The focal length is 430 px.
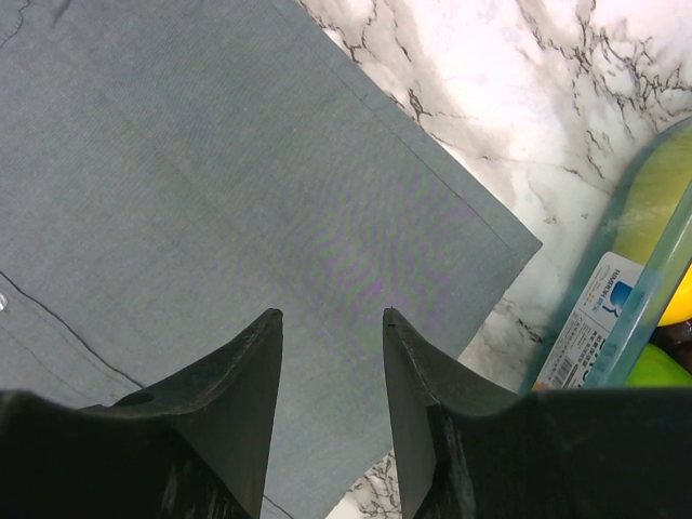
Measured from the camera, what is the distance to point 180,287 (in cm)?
23.6

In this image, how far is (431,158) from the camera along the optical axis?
0.755 feet

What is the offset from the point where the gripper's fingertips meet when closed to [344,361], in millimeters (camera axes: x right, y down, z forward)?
(3, 41, 108)

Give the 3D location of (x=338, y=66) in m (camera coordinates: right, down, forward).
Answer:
(-0.005, -0.099, 0.214)

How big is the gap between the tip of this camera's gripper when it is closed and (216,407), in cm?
7.7

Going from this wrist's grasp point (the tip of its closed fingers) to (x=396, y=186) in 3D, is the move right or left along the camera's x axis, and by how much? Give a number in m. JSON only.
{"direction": "right", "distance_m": 0.032}

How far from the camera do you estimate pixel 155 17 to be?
20.0 cm

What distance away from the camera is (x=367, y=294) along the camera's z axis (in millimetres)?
248

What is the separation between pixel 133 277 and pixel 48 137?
3.15 inches

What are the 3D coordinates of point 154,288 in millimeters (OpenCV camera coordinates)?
(-108, 15, 235)

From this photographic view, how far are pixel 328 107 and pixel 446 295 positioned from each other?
0.411 feet

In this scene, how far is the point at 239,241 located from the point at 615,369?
7.47 inches

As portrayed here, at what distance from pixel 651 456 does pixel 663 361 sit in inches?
9.05

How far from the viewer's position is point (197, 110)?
21.3cm

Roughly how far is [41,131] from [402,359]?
0.704 feet

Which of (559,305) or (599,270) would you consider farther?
(559,305)

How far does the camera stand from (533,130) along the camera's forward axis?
0.231 m

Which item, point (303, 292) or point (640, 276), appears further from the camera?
point (303, 292)

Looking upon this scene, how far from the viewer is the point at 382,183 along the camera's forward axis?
0.231 meters

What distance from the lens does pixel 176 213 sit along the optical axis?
0.225m

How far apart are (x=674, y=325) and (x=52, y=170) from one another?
0.340 m

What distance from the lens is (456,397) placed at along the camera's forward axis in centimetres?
7.3

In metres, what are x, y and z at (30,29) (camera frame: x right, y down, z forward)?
(-0.147, -0.107, 0.194)

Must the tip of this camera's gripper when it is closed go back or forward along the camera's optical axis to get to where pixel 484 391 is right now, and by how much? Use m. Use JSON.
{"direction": "back", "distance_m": 0.072}

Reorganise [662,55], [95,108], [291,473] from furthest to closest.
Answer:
[291,473], [662,55], [95,108]

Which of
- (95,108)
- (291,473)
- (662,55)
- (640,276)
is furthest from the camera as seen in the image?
(291,473)

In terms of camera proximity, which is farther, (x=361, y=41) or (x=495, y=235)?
(x=495, y=235)
